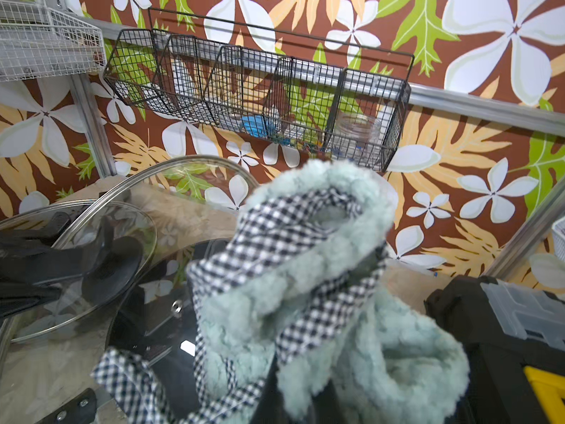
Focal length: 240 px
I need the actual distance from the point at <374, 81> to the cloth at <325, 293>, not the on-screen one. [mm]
roughly 482 mm
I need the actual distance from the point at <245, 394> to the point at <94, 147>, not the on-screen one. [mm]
roughly 951 mm
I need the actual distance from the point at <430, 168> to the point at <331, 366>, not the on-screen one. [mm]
roughly 575 mm
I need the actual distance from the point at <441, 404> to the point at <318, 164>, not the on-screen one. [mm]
roughly 77 mm
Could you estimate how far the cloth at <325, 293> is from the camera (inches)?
roughly 2.6 in
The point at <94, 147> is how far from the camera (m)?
roughly 0.794 m
